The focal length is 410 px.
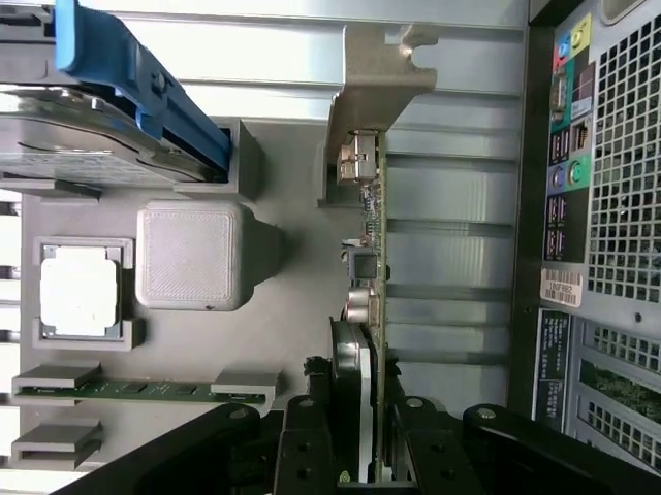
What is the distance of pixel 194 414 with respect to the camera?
246mm

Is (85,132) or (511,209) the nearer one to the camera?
(85,132)

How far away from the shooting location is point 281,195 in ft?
0.80

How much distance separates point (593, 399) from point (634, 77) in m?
0.16

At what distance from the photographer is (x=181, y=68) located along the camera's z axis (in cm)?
24.7

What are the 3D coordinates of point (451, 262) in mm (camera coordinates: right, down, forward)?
(75, 6, 249)

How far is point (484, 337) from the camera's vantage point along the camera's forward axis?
250mm

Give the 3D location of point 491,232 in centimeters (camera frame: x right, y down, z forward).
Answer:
(9.9, -1.2, 24.8)

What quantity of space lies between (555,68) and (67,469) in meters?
0.35

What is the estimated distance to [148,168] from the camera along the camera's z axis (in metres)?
0.17

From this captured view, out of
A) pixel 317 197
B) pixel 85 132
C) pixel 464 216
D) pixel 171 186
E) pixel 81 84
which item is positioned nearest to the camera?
pixel 81 84

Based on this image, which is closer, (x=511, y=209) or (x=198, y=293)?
(x=198, y=293)

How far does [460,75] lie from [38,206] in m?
0.27

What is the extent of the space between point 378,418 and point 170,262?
75 mm

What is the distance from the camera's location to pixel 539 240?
9.08 inches

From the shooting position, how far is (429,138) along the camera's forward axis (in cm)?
24.7

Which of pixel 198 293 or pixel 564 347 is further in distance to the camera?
pixel 564 347

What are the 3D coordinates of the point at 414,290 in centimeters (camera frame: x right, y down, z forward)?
(5.2, 2.3, 25.1)

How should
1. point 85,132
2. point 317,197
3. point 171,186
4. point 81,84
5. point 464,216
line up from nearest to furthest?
point 81,84
point 85,132
point 317,197
point 171,186
point 464,216

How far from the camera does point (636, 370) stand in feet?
0.59

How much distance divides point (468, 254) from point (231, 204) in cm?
18.2

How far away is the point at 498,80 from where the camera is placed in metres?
0.24

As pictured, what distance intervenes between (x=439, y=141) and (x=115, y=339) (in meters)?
0.23
